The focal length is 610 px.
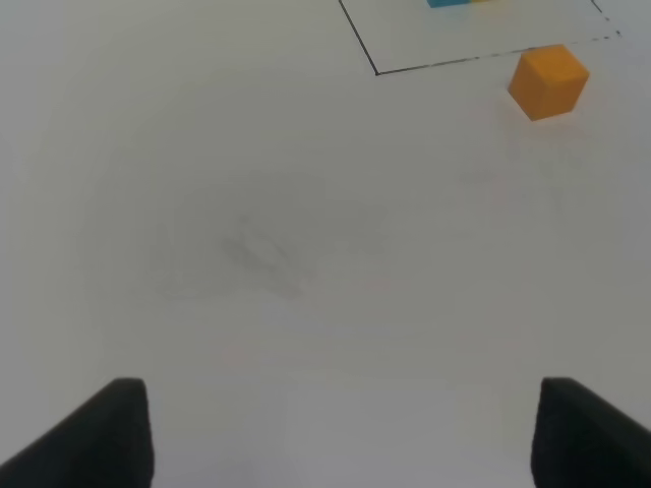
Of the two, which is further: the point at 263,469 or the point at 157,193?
the point at 157,193

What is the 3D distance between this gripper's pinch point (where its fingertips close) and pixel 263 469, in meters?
0.231

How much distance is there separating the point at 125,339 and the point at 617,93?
43.5 centimetres

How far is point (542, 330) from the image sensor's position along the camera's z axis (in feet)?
1.285

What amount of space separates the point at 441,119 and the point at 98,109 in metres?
0.268

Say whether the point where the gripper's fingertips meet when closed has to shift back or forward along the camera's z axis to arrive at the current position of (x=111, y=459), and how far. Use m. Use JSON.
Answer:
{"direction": "back", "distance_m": 0.022}

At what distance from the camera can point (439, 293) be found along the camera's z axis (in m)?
0.403

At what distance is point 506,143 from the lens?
483 millimetres

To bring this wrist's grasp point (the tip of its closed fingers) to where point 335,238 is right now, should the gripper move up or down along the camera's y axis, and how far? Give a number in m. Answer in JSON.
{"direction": "up", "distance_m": 0.037}

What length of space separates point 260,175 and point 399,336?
0.518 ft

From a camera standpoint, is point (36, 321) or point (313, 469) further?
point (36, 321)

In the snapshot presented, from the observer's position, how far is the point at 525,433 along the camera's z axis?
0.353m

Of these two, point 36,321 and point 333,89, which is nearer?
point 36,321

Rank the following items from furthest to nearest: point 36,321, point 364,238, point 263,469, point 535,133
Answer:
point 535,133, point 364,238, point 36,321, point 263,469

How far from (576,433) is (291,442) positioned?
25.7cm

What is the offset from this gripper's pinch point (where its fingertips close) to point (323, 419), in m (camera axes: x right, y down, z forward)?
(-0.008, 0.067, 0.227)

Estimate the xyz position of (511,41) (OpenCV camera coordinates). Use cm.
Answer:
(16.0, -18.4, 55.4)

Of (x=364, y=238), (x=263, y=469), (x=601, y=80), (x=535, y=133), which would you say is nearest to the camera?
(x=263, y=469)

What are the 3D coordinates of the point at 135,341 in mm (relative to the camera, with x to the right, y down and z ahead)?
(-117, 56, 371)

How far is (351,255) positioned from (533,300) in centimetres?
12.2

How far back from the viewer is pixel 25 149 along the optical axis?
1.477ft

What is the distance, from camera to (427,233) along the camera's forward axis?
1.410ft

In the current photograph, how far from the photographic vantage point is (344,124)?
19.08 inches

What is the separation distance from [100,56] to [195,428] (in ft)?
1.077

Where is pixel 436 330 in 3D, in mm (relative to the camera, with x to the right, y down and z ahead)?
(66, 52, 387)

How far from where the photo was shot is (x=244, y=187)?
1.454 ft

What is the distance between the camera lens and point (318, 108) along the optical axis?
49.3 centimetres
